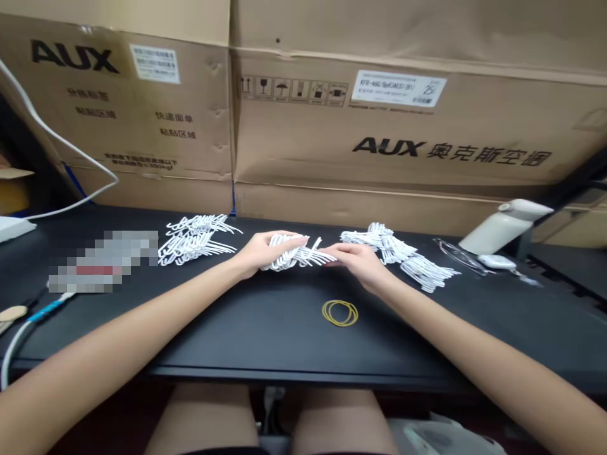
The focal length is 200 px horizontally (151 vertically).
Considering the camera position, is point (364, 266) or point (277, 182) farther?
point (277, 182)

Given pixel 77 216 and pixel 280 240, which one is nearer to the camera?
pixel 280 240

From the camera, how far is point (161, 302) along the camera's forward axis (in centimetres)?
20.2

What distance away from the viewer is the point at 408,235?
0.650 metres

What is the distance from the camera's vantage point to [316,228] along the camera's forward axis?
1.741 feet

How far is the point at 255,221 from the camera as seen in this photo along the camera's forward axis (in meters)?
0.529

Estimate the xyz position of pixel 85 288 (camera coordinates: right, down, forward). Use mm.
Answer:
(-338, 125, 274)

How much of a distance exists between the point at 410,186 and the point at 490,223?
0.221 m

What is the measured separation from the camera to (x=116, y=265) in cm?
31.1

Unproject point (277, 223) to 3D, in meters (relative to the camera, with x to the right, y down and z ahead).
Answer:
(-0.073, -0.016, 0.538)

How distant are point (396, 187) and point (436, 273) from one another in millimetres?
256

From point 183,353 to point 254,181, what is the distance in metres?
0.408

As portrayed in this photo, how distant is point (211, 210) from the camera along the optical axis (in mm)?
501

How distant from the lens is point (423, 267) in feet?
1.280

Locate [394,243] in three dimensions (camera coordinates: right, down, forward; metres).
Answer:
(0.185, 0.044, 0.432)

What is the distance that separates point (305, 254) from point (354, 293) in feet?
0.454

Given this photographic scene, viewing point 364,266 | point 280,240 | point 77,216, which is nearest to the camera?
point 364,266

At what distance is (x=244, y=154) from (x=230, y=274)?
0.321 m

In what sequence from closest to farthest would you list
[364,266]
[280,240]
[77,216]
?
[364,266] → [280,240] → [77,216]

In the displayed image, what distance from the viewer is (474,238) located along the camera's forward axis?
543 mm

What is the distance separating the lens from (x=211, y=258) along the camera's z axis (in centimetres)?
35.8

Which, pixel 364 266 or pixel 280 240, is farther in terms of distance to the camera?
pixel 280 240

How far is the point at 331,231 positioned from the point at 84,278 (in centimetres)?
48.9
